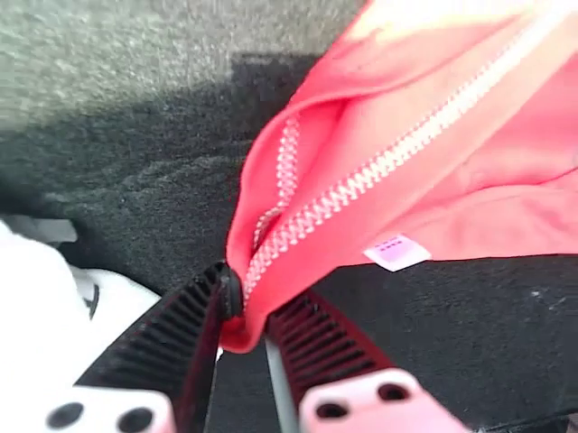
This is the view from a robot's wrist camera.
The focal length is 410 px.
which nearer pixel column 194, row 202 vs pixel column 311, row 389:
pixel column 311, row 389
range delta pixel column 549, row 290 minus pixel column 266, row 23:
7.6 cm
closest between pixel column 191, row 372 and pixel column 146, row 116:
pixel column 191, row 372
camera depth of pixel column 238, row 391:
22.6 cm
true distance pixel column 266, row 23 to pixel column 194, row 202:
7.0 cm
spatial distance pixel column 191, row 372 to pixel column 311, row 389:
2.5 cm
